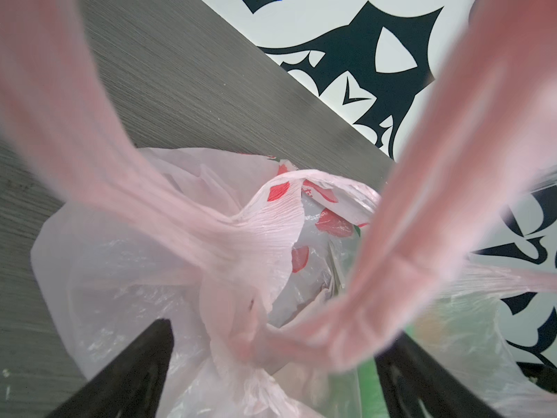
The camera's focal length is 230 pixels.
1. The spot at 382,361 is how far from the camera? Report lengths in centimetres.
9.1 centimetres
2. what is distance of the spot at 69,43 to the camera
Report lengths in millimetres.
241 millimetres
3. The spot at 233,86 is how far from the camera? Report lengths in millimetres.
383 millimetres
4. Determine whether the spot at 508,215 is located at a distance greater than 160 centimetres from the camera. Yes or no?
No
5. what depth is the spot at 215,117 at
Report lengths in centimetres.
33.4 centimetres
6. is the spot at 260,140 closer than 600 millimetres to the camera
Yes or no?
Yes
